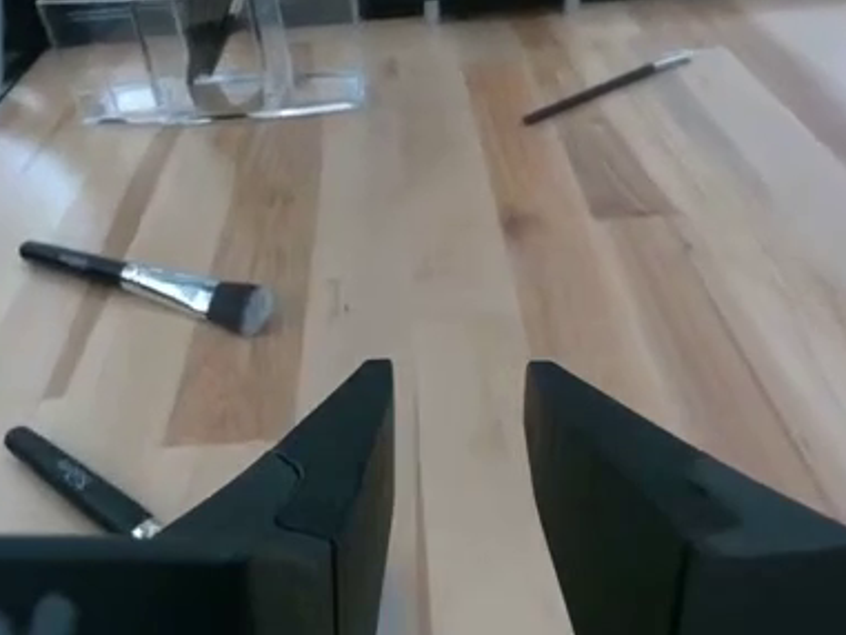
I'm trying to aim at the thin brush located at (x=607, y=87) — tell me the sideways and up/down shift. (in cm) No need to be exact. Approximately 12 centimetres to the right and 0 centimetres up.
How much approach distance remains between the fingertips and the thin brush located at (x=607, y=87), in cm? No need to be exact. The thin brush located at (x=607, y=87) is 35 centimetres ahead.
